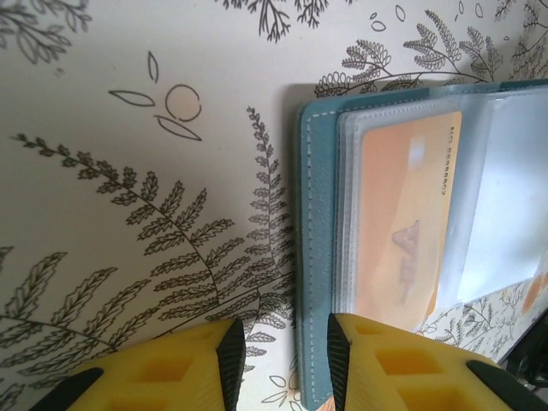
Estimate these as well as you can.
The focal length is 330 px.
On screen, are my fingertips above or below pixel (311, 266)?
below

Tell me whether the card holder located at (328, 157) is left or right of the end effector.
right

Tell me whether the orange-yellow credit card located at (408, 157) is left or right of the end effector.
right

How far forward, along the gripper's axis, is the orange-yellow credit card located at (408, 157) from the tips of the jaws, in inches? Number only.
1.1

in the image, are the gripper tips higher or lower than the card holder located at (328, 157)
lower

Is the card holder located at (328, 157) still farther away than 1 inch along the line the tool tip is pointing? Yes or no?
no

